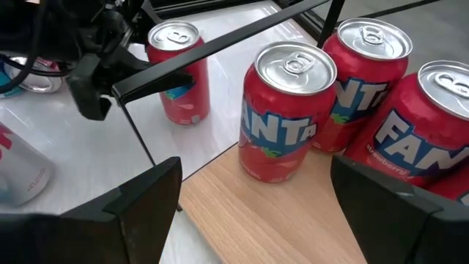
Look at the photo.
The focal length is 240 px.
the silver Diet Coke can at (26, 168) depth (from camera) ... 0.24 metres
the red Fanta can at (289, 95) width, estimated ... 0.06 metres
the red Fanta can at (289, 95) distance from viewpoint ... 0.15 metres
